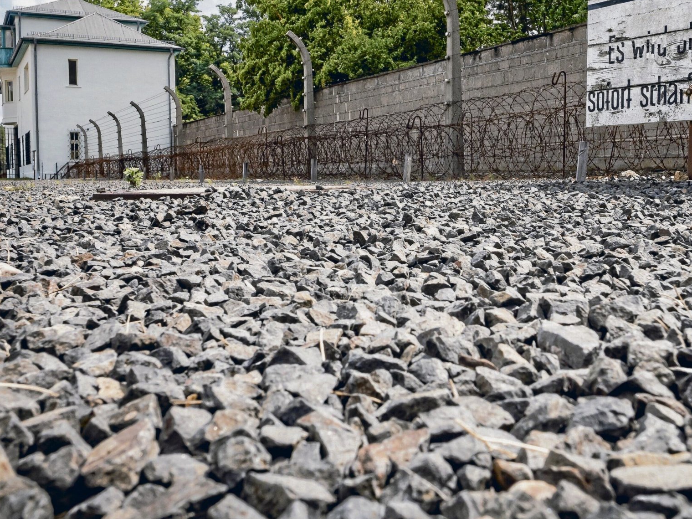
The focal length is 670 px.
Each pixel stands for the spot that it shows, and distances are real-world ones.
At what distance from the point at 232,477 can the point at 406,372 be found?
55cm

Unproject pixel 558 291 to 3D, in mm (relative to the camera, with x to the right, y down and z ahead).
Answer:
(725, 111, 2249)

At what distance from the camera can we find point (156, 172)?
82.5 feet

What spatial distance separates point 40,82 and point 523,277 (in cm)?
3356

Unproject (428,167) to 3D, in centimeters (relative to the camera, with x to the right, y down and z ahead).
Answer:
(149, -165, 1192)

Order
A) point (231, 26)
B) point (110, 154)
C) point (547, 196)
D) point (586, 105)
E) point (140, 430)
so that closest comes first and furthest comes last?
point (140, 430) < point (547, 196) < point (586, 105) < point (110, 154) < point (231, 26)

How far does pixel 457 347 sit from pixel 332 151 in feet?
46.1

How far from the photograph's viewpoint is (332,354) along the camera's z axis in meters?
1.77

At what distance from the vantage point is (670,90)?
6.11 meters

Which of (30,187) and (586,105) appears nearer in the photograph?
(586,105)

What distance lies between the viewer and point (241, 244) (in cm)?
351

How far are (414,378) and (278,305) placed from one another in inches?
32.0

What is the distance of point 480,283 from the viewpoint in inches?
93.3

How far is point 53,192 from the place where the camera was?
36.2ft

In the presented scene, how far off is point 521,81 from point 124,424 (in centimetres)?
984

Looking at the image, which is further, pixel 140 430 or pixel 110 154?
pixel 110 154

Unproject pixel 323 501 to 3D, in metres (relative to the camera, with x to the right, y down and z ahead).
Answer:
(-0.03, 0.36, 1.06)

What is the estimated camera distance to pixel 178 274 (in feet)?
9.03

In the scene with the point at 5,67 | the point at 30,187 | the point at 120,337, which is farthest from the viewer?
the point at 5,67

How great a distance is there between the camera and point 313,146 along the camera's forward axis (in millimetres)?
15329

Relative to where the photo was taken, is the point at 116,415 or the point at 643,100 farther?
the point at 643,100

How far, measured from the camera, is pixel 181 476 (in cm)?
114

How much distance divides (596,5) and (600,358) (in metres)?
6.26
